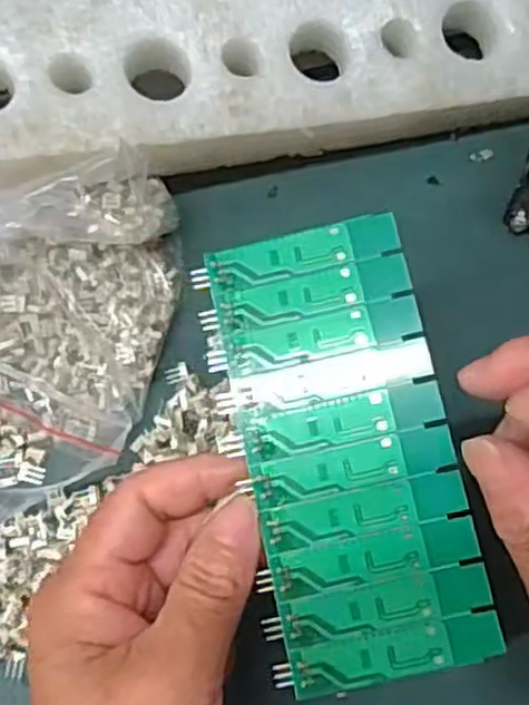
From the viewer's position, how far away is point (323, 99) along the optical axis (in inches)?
13.05

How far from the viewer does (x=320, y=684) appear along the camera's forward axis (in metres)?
0.238

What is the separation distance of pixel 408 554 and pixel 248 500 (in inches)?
2.01

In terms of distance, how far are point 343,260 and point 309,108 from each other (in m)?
0.104

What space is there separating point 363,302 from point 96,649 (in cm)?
12.9

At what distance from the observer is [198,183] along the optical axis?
1.170ft

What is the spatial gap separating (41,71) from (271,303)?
0.145 meters

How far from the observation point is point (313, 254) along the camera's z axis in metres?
0.255

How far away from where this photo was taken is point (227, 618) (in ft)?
0.759

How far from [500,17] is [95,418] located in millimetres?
248

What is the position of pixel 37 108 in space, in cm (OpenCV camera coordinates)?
(-8.8, -9.6, 31.3)

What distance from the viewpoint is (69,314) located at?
0.348m

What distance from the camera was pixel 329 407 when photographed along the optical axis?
249 millimetres

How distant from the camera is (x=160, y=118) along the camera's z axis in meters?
0.321

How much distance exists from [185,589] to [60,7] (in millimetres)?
233

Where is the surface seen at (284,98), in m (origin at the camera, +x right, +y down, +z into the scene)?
(0.009, -0.106, 0.328)

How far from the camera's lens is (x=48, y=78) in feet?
1.040

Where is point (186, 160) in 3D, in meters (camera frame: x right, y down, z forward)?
(-0.033, -0.084, 0.345)
